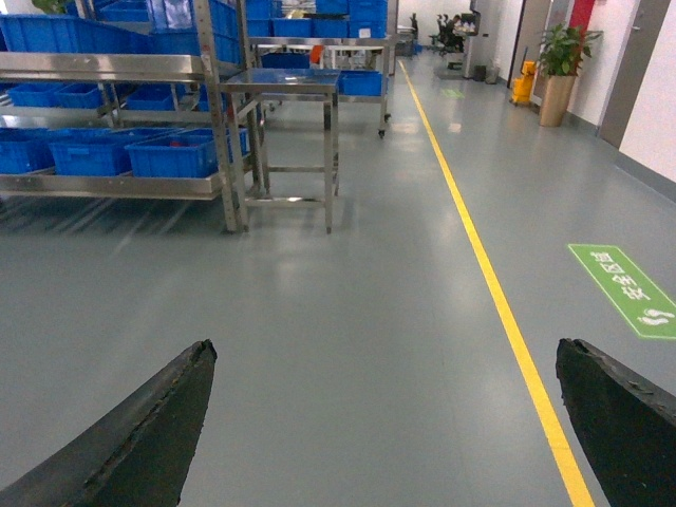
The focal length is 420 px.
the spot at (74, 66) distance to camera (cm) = 181.0
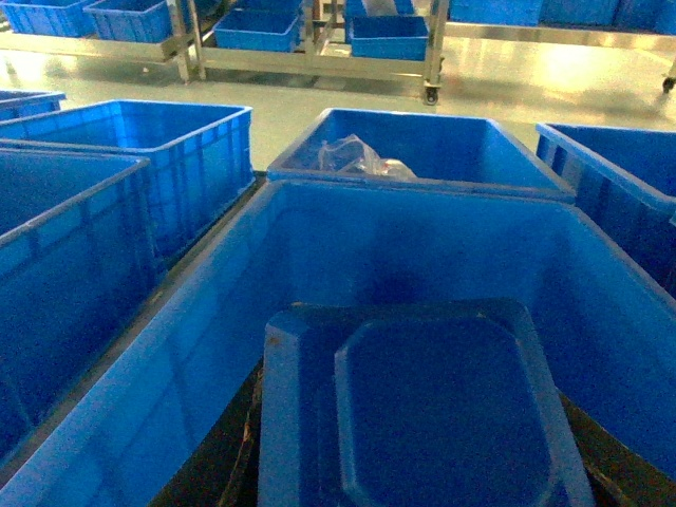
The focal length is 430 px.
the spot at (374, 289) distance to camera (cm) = 50.8
